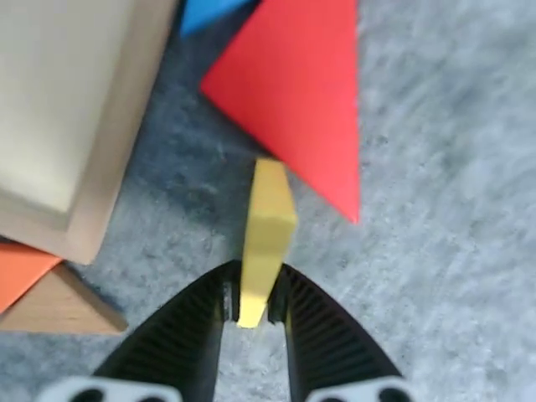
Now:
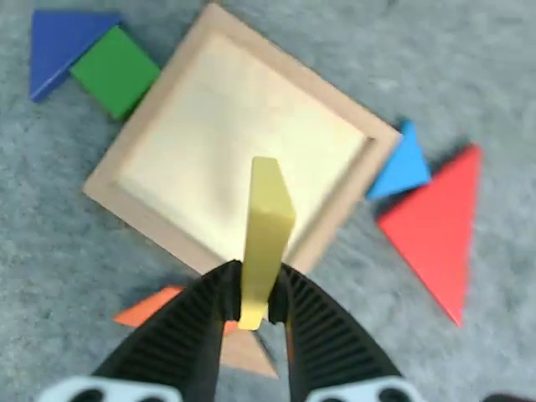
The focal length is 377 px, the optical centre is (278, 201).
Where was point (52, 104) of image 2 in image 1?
out of view
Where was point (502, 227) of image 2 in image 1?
[431, 34]
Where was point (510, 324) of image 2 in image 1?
[459, 196]
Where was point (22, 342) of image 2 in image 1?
out of view
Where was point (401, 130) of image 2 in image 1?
out of view
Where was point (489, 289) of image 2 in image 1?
[419, 147]
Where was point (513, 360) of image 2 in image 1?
[469, 247]
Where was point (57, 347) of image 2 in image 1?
out of view
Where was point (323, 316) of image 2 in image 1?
on the gripper
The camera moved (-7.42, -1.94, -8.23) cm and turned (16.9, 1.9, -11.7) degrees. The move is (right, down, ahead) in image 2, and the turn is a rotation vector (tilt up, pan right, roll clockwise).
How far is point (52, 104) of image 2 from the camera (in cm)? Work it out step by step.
Match in image 1: out of view, so can't triangulate
Estimated depth ≈ 20.5 cm
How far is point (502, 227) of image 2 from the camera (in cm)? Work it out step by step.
Match in image 1: (431, 34)
Lens distortion: small
Without the rotation = (431, 34) rotated by (-16.9, -1.9, 11.7) degrees = (424, 185)
Disparity in x = 424 - 502 = -78 px
Pixels from centre = 424 - 278 = 146 px
Depth = (focal length · move right - pixels from centre · move ahead) / disparity = (377 · (-7.42) - 146 · (-8.23)) / (-78) = (-2797.34 - (-1201.58)) / (-78) = -1595.76 / (-78) = 20.5 cm
